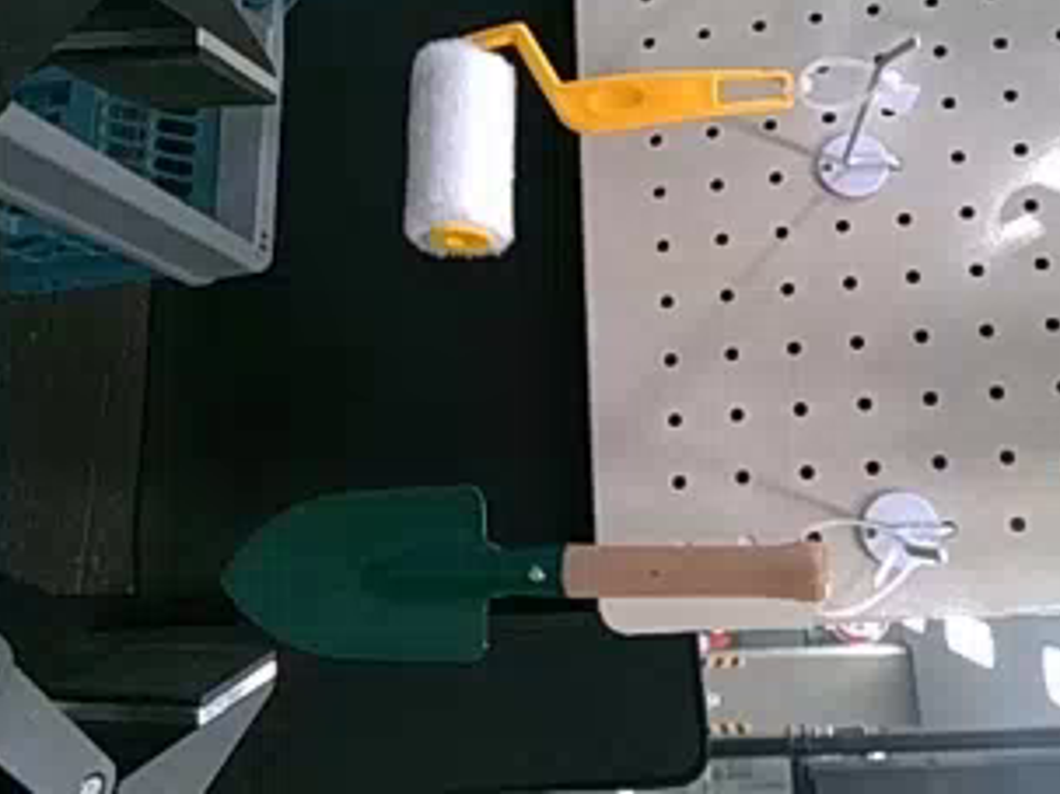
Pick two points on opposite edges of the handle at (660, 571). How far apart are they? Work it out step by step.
True size ≈ 8.6 cm
Edge pixels: (564, 571), (823, 571)
Size in pixels = 823 - 564 = 259 px
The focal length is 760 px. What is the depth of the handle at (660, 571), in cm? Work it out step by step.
Distance = focal length × true size / size in pixels = 760 × 8.6 / 259 = 25.2 cm
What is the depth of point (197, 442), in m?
0.410
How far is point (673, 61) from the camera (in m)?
0.395
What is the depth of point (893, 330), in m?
0.349
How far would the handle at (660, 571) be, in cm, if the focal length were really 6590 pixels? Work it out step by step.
Distance = focal length × true size / size in pixels = 6590 × 8.6 / 259 = 218.8 cm
